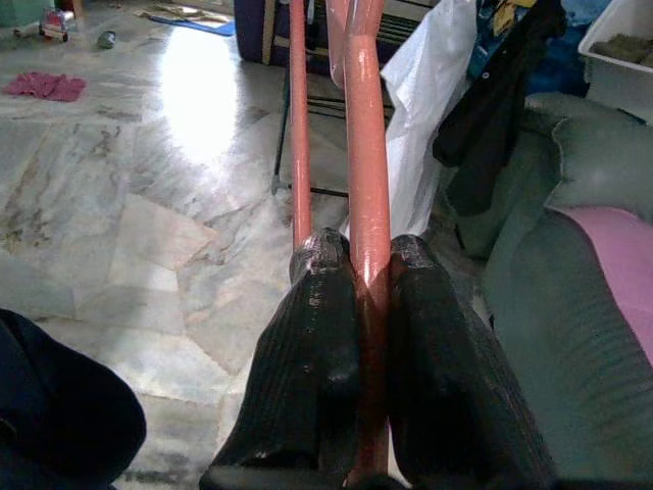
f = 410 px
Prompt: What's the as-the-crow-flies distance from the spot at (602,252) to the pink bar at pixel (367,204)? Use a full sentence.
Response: A straight line from the spot at (602,252) to the pink bar at pixel (367,204) would be 756 mm long.

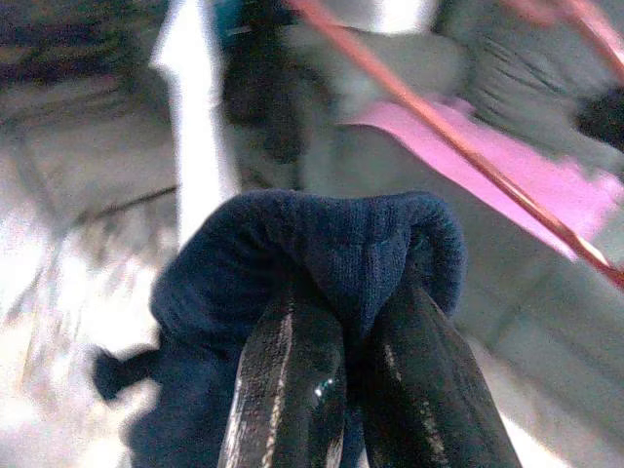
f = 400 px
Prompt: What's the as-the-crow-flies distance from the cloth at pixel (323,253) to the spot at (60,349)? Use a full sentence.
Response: A straight line from the cloth at pixel (323,253) to the spot at (60,349) would be 975 mm long.

